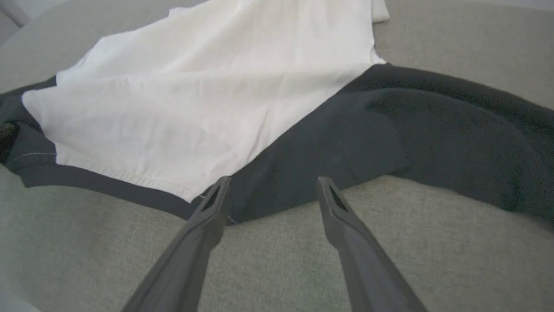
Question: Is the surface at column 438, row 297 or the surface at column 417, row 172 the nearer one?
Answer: surface at column 438, row 297

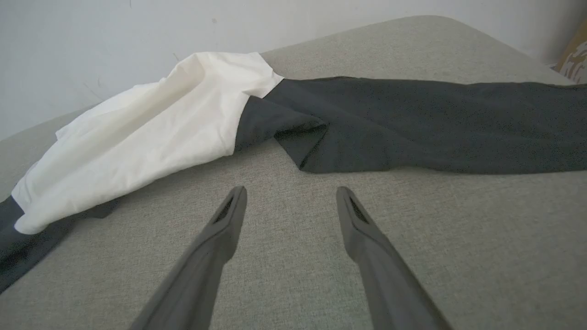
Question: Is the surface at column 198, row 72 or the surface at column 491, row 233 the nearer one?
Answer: surface at column 491, row 233

